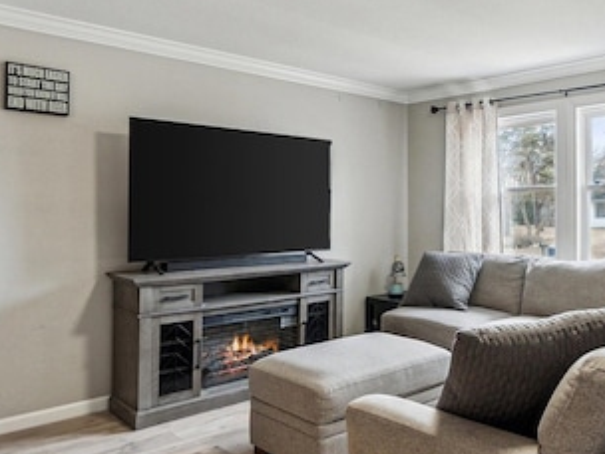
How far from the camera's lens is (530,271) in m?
4.01

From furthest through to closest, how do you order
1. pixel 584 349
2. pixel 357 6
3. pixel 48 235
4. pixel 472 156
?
pixel 472 156 > pixel 48 235 > pixel 357 6 > pixel 584 349

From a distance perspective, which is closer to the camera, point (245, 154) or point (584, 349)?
point (584, 349)

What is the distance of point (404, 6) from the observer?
3066mm

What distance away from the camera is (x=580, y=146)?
159 inches

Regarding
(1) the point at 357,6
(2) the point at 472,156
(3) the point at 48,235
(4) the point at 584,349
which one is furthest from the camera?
(2) the point at 472,156

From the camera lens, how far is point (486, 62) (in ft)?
13.6

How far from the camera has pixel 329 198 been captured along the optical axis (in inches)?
181

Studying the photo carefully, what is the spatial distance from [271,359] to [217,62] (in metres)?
2.26

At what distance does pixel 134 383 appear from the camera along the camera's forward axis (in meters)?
3.58

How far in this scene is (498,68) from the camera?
431 centimetres

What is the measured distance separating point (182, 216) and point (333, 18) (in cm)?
153

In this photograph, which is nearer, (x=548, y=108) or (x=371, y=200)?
(x=548, y=108)

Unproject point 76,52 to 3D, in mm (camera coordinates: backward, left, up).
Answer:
(-3760, 1311, 1055)

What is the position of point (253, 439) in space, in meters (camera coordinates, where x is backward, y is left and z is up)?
(-3.03, 0.22, -1.06)

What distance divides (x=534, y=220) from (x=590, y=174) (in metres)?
0.60

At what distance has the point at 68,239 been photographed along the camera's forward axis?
3768mm

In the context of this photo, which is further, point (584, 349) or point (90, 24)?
point (90, 24)

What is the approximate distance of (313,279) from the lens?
422cm

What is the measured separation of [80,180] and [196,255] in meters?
0.81

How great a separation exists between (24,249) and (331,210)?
2.16 meters

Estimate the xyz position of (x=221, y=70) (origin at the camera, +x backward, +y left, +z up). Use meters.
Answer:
(-4.30, 0.54, 1.13)

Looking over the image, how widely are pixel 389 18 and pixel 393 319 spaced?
2030 mm
